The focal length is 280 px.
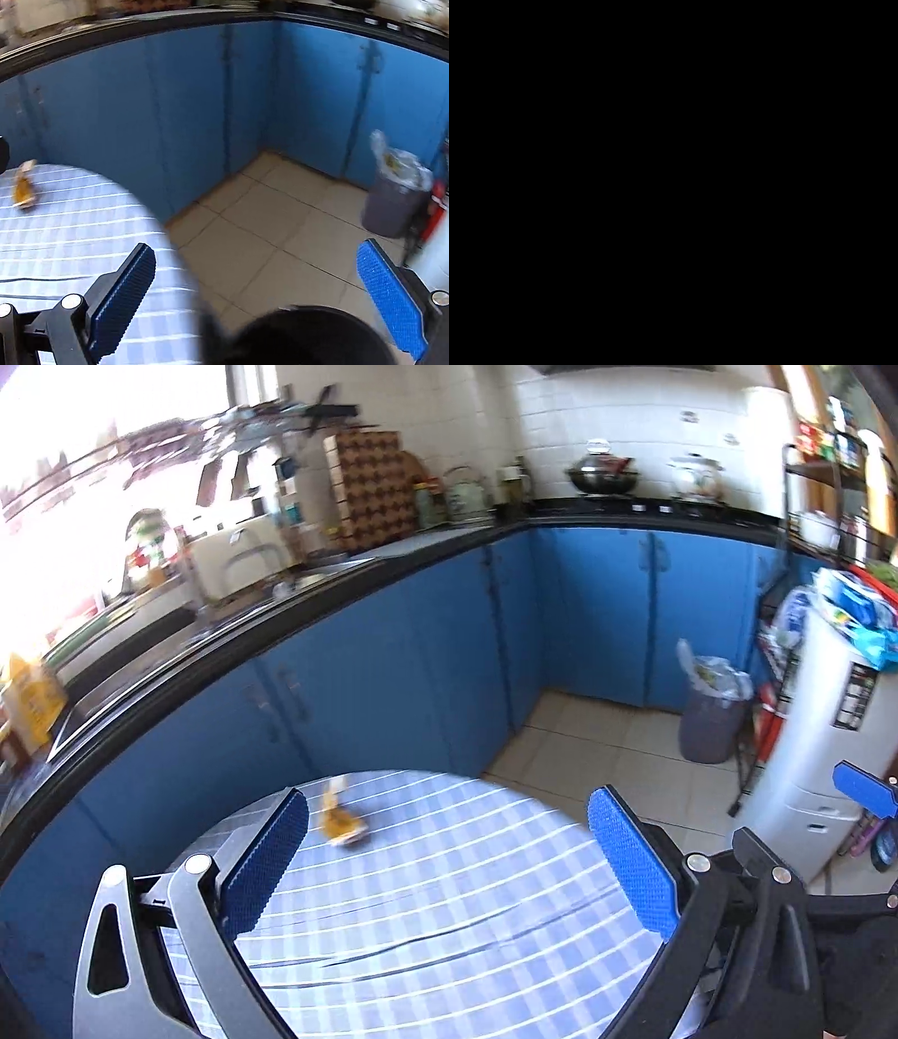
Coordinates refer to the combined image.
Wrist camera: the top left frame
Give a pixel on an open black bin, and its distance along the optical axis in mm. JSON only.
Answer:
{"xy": [346, 325], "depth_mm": 291}

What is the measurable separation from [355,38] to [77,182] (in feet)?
3.626

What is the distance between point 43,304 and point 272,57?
4.246 ft

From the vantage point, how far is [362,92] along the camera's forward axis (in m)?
1.032

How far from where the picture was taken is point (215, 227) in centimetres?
113.7

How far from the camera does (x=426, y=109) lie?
34.63 inches

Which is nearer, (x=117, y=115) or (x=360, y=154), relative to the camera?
(x=117, y=115)

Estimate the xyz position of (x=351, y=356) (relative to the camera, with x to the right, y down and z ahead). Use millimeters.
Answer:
(172, 253, 304)

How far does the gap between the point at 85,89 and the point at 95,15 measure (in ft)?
1.880

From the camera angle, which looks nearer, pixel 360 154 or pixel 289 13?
pixel 289 13

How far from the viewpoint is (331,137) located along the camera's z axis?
4.076ft

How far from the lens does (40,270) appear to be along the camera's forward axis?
0.858 feet

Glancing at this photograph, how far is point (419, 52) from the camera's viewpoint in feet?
2.579

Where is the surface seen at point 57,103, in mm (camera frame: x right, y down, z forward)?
(-411, -181, 559)

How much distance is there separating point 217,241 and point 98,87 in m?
0.715

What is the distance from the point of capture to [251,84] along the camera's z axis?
118.1cm

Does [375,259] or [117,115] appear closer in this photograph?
[375,259]

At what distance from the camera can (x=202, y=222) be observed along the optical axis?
115.6 cm

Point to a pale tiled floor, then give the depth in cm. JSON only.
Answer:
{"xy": [256, 222], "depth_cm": 116.0}
